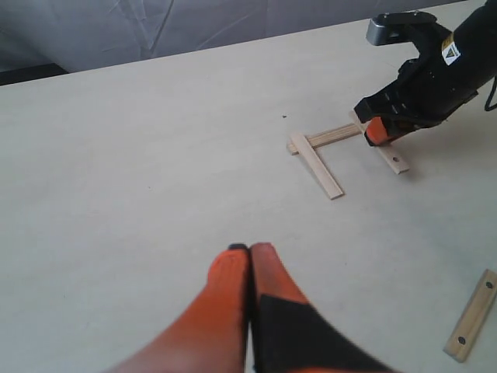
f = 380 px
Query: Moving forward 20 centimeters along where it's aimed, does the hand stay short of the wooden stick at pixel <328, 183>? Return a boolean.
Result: true
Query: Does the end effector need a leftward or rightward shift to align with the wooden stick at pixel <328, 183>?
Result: right
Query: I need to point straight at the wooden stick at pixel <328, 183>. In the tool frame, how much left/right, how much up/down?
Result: right 10.4 centimeters and down 11.9 centimeters
